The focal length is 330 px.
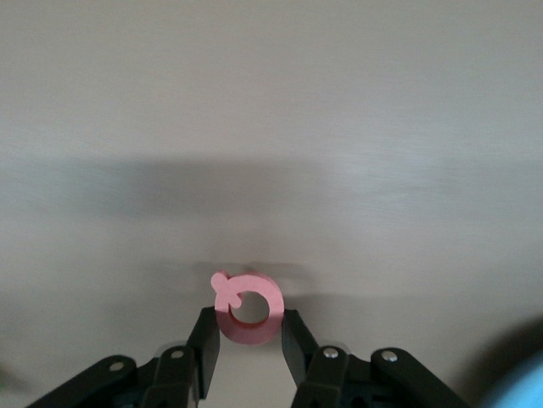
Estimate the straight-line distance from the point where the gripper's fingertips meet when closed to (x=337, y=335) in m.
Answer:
0.05

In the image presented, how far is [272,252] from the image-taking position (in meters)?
0.17

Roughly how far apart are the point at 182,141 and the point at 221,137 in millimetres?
20

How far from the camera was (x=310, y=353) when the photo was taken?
11.5 cm

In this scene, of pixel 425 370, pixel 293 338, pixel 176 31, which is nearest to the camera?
pixel 425 370

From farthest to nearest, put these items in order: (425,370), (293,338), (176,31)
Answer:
1. (176,31)
2. (293,338)
3. (425,370)

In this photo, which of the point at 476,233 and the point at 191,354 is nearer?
the point at 191,354

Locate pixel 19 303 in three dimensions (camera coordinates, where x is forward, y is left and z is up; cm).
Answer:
(18.0, 14.1, -5.5)

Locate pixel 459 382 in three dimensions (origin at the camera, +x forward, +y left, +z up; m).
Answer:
(0.176, -0.101, -0.096)

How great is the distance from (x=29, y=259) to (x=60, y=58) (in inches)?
4.31

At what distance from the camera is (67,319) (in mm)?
180

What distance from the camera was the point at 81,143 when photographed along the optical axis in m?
0.17

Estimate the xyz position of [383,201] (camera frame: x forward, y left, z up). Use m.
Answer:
(0.172, -0.057, 0.002)

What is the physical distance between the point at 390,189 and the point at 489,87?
0.07 metres

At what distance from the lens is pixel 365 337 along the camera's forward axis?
0.580 ft

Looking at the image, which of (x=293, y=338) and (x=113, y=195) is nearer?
(x=293, y=338)

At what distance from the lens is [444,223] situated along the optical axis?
0.563 feet

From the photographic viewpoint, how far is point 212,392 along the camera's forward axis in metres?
0.18

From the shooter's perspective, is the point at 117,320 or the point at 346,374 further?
the point at 117,320

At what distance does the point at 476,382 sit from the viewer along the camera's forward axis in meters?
0.18

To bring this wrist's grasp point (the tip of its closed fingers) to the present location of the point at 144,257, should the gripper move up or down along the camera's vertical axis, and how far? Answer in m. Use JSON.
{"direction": "up", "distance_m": 0.032}

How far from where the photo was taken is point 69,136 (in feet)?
0.57

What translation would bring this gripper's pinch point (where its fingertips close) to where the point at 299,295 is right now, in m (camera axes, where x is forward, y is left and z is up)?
(0.012, -0.025, 0.012)

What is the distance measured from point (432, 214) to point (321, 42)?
0.346 feet

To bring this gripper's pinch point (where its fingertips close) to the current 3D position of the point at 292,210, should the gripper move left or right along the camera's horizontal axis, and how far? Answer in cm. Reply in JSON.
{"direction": "right", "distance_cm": 2.1}

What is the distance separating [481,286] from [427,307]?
0.03 metres

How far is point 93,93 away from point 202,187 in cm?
7.5
